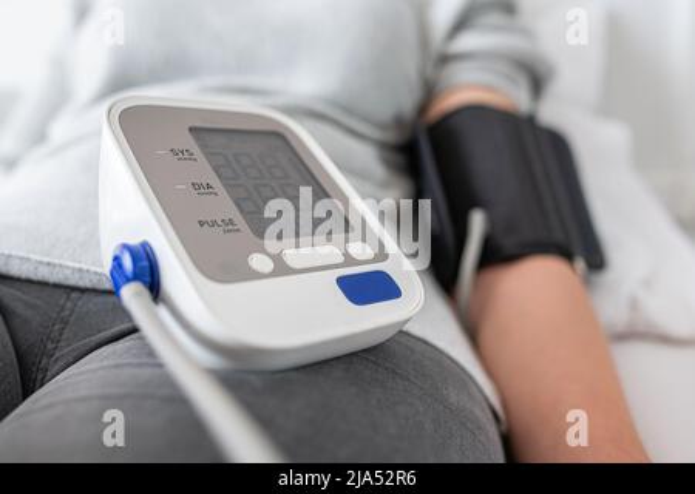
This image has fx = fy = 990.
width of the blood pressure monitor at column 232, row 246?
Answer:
10.0 centimetres.
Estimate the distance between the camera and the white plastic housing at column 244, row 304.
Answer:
39.2 centimetres.
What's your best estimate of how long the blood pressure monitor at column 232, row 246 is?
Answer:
15.1 centimetres.
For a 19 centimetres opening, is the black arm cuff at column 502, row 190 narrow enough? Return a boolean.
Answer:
True
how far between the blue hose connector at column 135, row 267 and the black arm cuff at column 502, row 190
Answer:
31.8 centimetres.
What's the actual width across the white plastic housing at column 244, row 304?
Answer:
9.6 centimetres.
